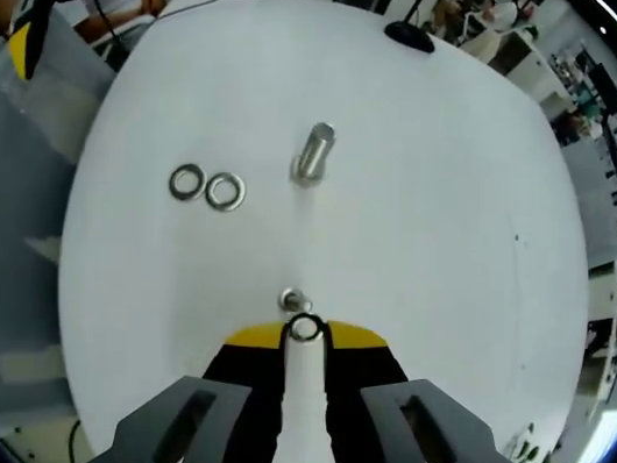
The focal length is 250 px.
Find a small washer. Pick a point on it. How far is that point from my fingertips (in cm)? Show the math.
Where the fingertips would meet: at (306, 326), depth ~ 12.5 cm
Small washer: at (224, 177), depth ~ 21.0 cm
Forward = object depth - fingertip depth = 21.0 - 12.5 = 8.5 cm
Right of the fingertips ~ -7.0 cm
Down from the fingertips ~ -9.5 cm
Distance = sqrt(forward**2 + right**2 + down**2) = sqrt(8.5**2 + (-7.0)**2 + (-9.5)**2) = 14.5 cm
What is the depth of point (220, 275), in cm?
18.7
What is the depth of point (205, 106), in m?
0.229
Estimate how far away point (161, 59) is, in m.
0.241
